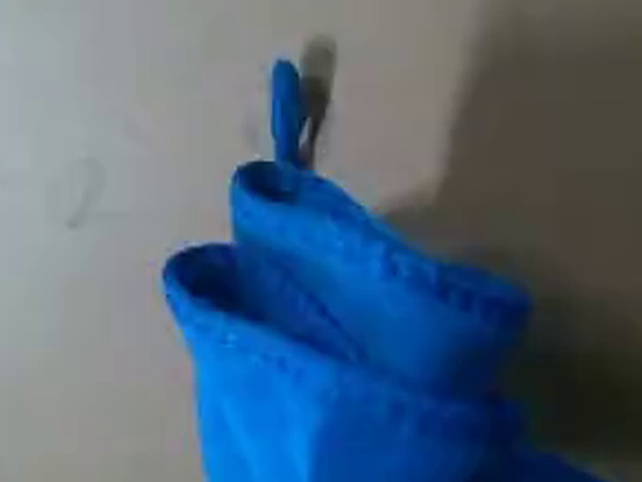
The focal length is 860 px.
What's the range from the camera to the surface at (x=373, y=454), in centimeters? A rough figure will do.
12
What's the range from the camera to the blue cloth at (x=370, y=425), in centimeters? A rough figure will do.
12
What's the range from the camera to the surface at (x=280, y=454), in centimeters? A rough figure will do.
13
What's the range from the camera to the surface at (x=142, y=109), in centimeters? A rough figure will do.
21
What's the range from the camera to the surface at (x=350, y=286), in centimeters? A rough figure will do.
13
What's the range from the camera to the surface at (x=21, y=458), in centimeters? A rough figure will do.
27
